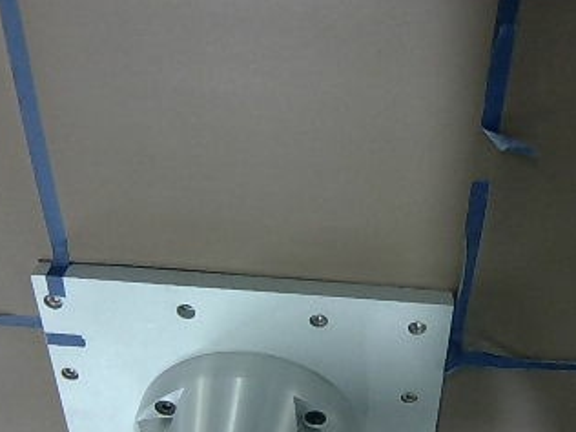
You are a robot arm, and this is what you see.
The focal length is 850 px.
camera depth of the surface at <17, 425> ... 60.8 cm
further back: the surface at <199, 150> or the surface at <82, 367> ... The surface at <82, 367>
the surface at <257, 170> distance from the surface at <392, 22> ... 11.0 cm
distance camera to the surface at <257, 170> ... 46.7 cm
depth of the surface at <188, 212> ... 48.8 cm
